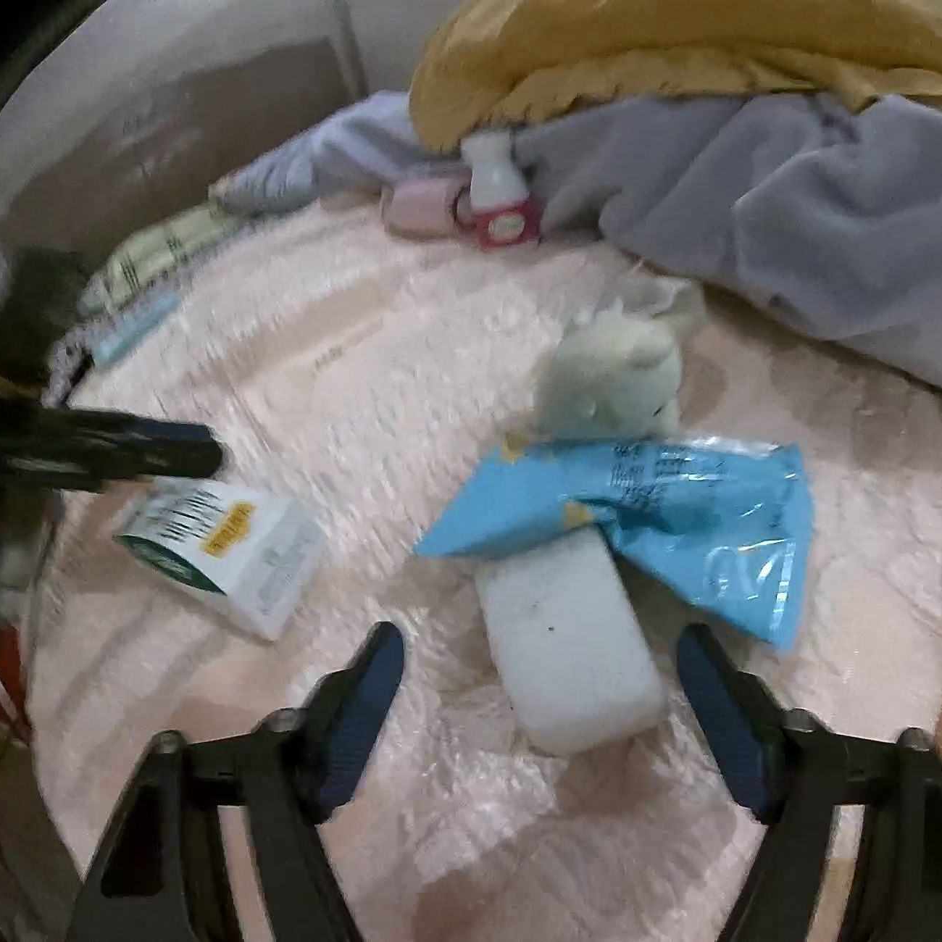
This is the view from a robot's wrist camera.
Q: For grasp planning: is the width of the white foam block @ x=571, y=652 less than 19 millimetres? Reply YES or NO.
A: NO
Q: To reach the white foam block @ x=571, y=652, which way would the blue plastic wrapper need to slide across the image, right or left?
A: left
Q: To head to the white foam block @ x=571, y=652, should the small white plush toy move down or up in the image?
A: down
